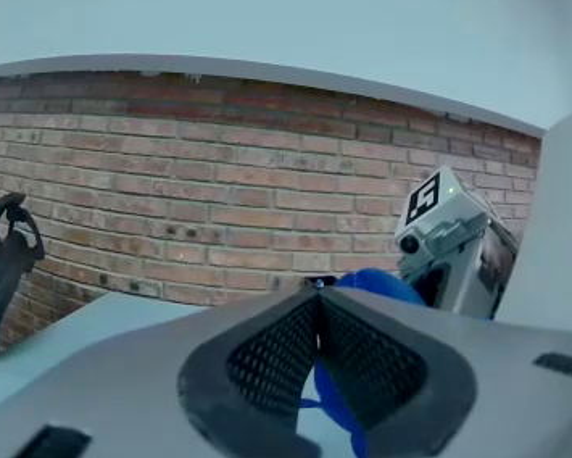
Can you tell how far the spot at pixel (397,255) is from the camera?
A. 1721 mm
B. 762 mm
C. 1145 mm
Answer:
B. 762 mm
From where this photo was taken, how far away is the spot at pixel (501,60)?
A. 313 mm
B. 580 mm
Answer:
B. 580 mm
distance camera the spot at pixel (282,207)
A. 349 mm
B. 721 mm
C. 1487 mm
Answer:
B. 721 mm
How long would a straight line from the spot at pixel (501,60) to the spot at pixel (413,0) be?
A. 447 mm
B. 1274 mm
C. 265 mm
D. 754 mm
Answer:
A. 447 mm
